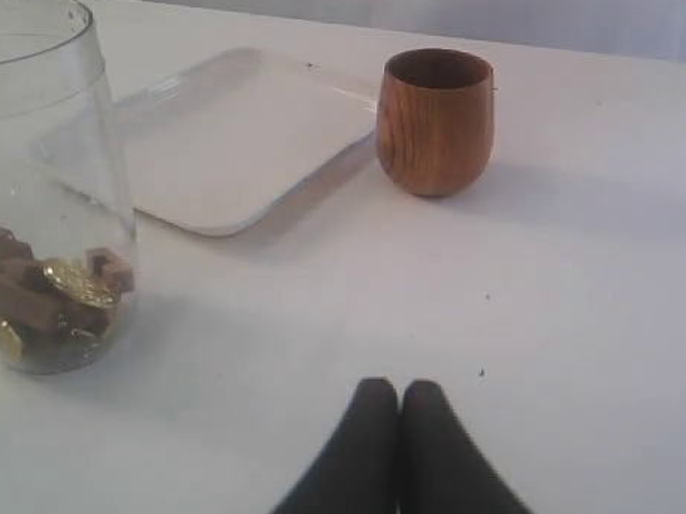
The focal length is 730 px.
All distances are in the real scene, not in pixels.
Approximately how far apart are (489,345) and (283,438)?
4.39 inches

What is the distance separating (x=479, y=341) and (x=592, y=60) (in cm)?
41.8

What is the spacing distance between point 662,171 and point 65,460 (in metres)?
0.411

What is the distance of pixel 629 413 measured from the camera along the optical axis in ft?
1.053

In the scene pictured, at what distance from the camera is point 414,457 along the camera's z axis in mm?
91

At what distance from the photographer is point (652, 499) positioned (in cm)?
28.4

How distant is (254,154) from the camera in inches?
20.20

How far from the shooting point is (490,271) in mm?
409

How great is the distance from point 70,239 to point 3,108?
2.47 inches

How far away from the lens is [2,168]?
0.898ft

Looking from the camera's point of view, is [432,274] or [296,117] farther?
[296,117]

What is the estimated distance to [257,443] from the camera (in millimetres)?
312

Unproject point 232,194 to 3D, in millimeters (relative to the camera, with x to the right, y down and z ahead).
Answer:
(-70, -39, 471)

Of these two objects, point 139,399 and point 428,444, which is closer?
point 428,444

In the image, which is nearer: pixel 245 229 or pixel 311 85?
pixel 245 229

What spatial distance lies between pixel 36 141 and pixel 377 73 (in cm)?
40.0

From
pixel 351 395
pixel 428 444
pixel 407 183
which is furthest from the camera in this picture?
pixel 407 183

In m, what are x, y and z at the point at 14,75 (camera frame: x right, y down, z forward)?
(-0.110, -0.061, 0.257)

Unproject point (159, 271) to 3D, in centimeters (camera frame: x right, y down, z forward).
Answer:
(-10.0, 0.8, 41.3)

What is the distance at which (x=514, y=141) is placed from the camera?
54.0 centimetres

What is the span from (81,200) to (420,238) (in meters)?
0.203

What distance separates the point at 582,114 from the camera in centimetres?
57.9

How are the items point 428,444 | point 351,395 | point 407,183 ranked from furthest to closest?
point 407,183
point 351,395
point 428,444
